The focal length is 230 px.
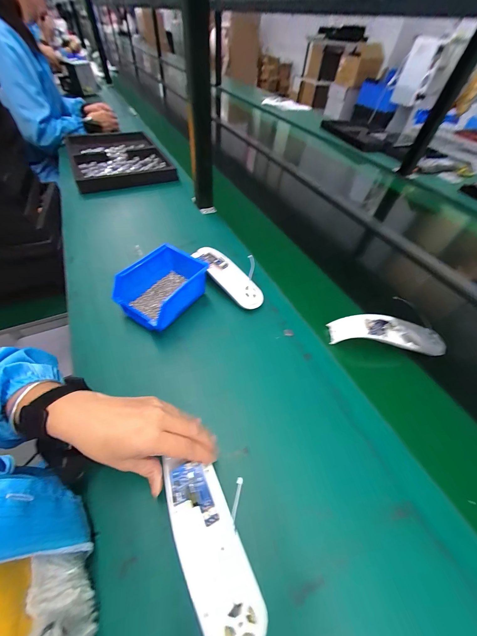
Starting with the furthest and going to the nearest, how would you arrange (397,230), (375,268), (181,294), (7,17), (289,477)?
(375,268)
(397,230)
(7,17)
(181,294)
(289,477)

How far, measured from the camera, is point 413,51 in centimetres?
110.2

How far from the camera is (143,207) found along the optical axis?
0.658 meters

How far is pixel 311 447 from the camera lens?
0.335 metres

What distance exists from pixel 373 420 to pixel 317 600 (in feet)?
0.653

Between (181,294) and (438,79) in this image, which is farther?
(438,79)

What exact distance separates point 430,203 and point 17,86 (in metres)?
2.077

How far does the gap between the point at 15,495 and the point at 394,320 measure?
51.6cm

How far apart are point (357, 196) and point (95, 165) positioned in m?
1.675

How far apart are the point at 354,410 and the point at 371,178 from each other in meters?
1.722

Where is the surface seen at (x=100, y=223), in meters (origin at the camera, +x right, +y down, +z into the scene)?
(-0.352, -0.241, 0.589)

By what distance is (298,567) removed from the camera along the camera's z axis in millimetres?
255

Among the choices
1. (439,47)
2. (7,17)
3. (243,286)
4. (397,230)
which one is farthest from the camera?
(397,230)

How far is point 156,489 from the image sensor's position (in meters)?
0.239

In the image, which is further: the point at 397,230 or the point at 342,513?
the point at 397,230

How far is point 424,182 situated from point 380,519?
46.38 inches

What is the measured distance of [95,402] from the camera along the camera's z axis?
23.6cm

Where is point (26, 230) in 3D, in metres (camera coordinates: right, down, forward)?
(-0.519, -0.215, 0.568)

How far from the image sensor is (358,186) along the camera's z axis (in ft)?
5.391

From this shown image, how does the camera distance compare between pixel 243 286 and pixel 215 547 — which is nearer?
pixel 215 547

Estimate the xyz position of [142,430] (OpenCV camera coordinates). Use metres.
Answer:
(-0.090, 0.105, 0.217)

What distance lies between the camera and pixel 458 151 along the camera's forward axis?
1195mm

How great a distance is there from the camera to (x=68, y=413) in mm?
225
